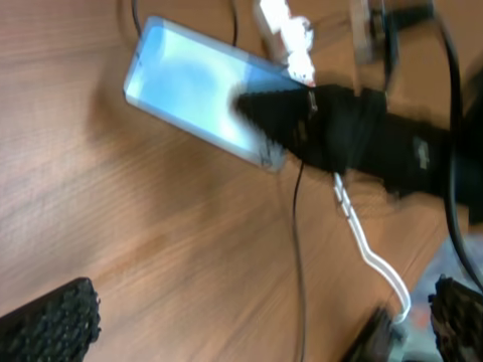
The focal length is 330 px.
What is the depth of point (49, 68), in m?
0.33
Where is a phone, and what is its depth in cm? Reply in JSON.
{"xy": [190, 73], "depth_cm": 27.3}
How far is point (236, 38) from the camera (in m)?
0.50
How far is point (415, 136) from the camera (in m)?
0.21
